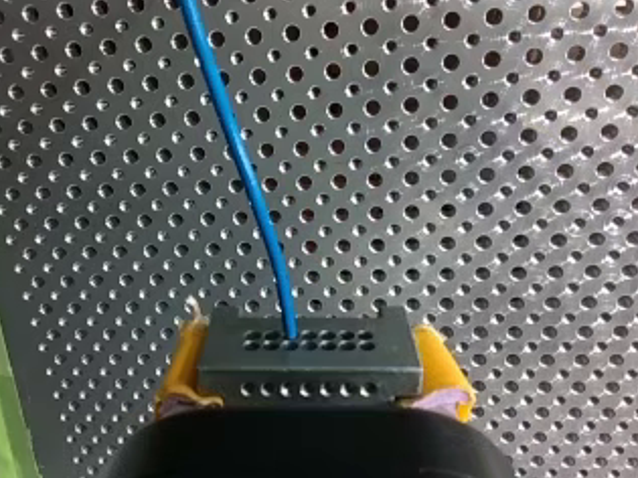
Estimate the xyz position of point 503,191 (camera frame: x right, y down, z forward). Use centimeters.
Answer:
(10.2, -2.6, 34.4)

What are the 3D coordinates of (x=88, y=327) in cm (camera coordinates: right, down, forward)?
(-15.5, 5.9, 40.3)

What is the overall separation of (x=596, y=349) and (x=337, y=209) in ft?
0.585

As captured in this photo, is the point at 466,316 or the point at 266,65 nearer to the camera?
the point at 266,65

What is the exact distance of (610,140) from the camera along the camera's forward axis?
0.324 meters

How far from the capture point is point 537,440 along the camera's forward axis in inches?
15.97

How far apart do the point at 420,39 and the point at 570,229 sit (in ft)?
0.439

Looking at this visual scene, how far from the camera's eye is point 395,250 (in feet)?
1.180

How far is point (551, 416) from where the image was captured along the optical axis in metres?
0.395

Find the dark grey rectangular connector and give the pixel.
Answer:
(310, 351)

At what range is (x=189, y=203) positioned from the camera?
36.4cm

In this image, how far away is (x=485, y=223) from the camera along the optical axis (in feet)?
1.140

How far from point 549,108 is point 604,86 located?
2.7 cm

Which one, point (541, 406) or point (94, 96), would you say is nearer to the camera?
point (94, 96)

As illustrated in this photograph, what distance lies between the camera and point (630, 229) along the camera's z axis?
0.341m

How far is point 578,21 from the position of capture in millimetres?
303

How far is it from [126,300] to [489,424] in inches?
9.91

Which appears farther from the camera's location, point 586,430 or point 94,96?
point 586,430
